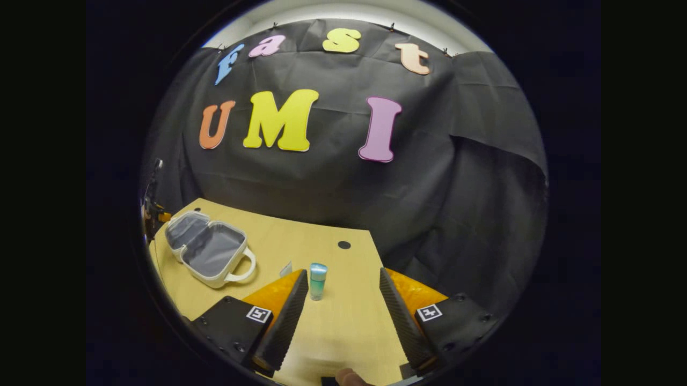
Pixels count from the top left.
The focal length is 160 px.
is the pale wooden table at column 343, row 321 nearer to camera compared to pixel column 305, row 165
Yep
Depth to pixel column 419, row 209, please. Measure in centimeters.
Roughly 77.7 cm.
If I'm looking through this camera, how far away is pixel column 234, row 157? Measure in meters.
About 0.608 m.
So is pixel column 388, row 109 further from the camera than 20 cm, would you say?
Yep
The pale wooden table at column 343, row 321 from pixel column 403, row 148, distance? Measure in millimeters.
approx 759 mm
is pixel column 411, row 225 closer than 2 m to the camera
Yep
